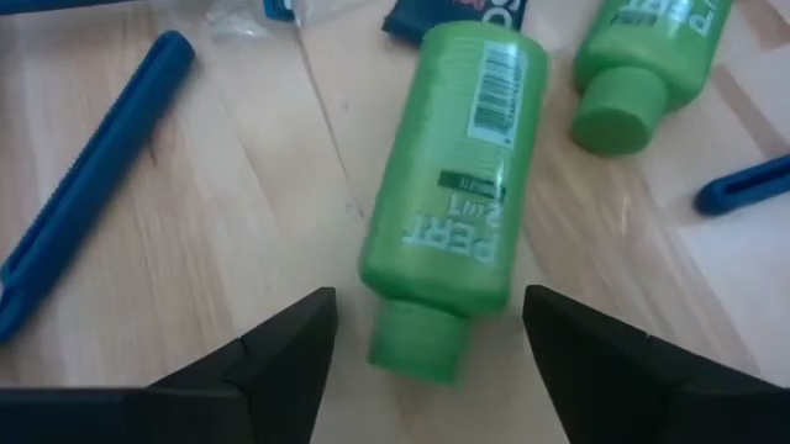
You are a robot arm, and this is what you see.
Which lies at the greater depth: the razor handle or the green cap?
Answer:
razor handle
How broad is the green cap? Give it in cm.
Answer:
2.1
